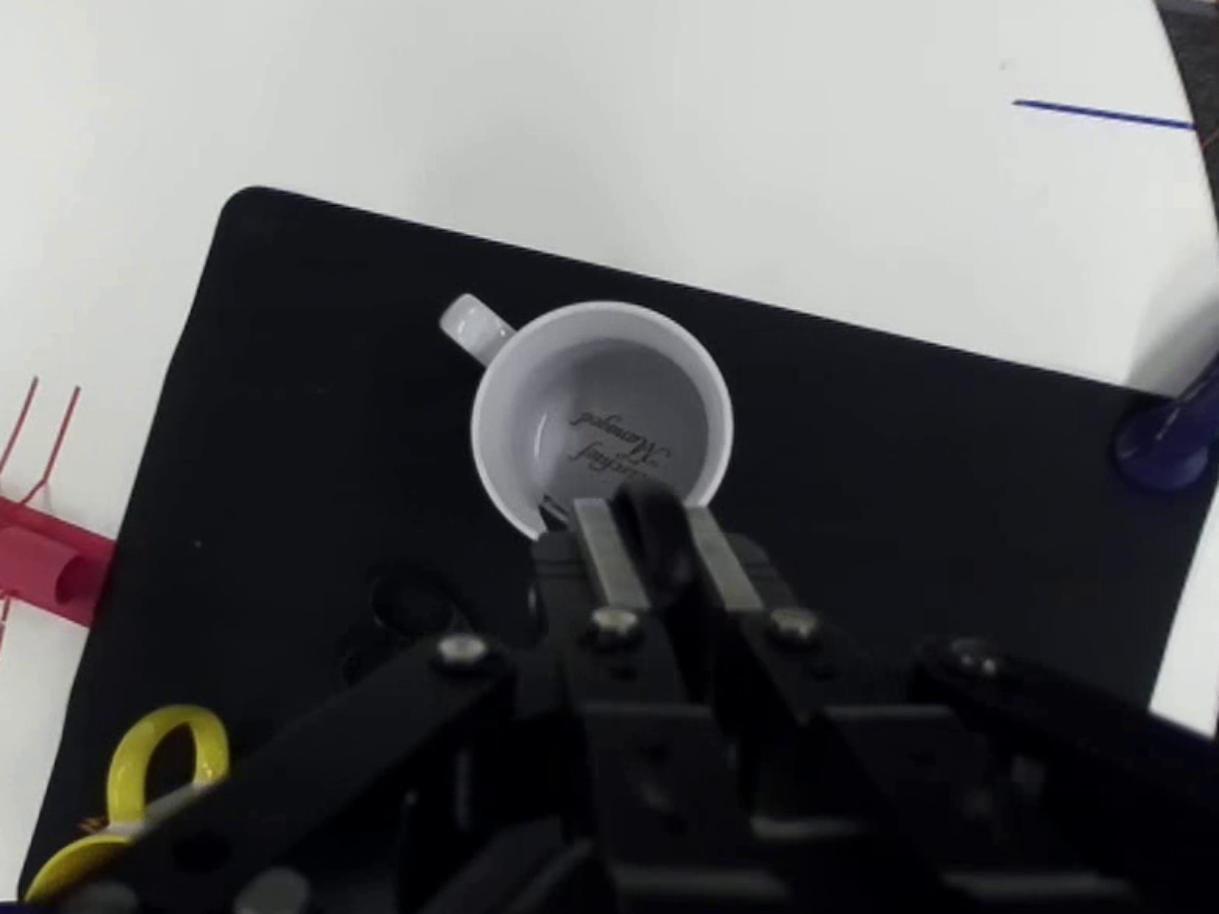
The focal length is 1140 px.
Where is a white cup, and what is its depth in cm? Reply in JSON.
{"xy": [605, 403], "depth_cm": 47.5}
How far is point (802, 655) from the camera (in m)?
0.127
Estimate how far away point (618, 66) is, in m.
0.499
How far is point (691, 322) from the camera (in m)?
0.479
